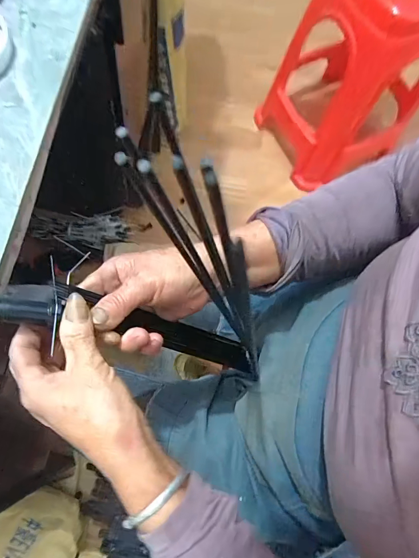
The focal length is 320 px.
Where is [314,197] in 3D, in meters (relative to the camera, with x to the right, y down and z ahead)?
(0.089, -0.063, 0.335)

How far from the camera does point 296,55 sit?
1416 millimetres

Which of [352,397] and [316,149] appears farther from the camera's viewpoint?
[316,149]

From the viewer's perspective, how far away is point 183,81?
4.708 ft

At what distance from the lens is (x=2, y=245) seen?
0.292 m

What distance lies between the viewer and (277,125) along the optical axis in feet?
4.360

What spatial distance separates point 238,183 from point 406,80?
59.4 cm

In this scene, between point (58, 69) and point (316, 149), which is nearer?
point (58, 69)

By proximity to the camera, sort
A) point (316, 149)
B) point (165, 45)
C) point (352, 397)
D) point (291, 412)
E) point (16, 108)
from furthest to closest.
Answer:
1. point (316, 149)
2. point (165, 45)
3. point (16, 108)
4. point (291, 412)
5. point (352, 397)

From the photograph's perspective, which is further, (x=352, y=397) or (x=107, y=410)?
(x=352, y=397)

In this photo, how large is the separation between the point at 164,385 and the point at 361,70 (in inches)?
44.42

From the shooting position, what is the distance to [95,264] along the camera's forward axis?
3.736 feet

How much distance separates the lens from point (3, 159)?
328mm

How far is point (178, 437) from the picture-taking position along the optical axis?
37.8 centimetres

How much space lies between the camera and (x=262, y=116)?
4.685 feet

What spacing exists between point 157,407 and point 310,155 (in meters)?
1.167

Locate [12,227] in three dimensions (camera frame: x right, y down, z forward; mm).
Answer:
(-193, -46, 303)

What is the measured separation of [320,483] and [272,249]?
0.724 feet

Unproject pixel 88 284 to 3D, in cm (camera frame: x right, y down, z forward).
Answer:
(-10.3, 0.9, 25.9)

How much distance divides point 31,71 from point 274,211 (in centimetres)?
30.2

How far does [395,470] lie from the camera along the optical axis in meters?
0.187

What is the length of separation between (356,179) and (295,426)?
235 mm

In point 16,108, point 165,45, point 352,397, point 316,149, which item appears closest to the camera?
point 352,397
